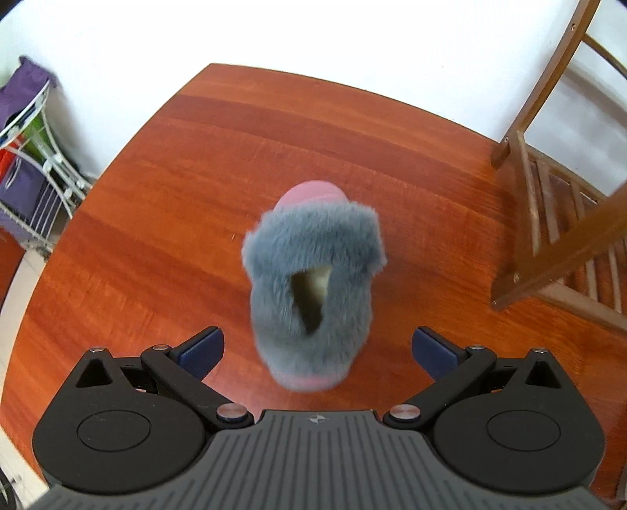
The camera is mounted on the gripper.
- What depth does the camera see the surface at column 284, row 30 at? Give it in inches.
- 13.6 in, roughly.
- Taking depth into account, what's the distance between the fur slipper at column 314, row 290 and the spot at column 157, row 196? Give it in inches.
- Somewhere around 9.6 in.
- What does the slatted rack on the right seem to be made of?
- It seems to be made of wood.
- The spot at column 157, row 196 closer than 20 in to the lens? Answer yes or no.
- Yes
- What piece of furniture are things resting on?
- Table
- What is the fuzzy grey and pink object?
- It is a slipper.
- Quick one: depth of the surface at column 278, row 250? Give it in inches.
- Its depth is about 6.9 in.
